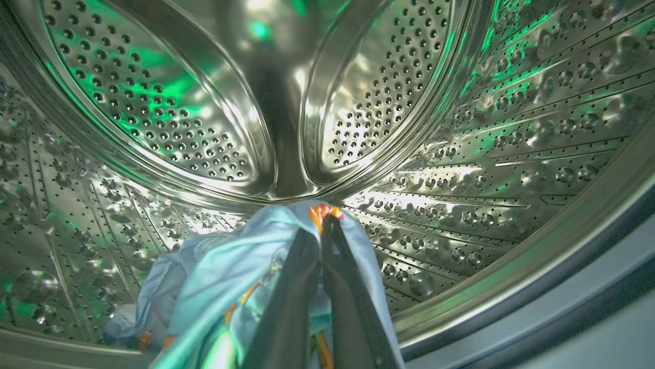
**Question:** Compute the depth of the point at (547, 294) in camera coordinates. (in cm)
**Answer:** around 12 cm

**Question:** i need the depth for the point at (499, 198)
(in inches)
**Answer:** around 9 in

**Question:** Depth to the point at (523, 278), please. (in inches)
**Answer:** around 5 in

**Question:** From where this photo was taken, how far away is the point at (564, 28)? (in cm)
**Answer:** around 20 cm

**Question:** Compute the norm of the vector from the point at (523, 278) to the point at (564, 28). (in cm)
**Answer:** around 22 cm

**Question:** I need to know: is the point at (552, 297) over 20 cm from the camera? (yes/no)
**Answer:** no

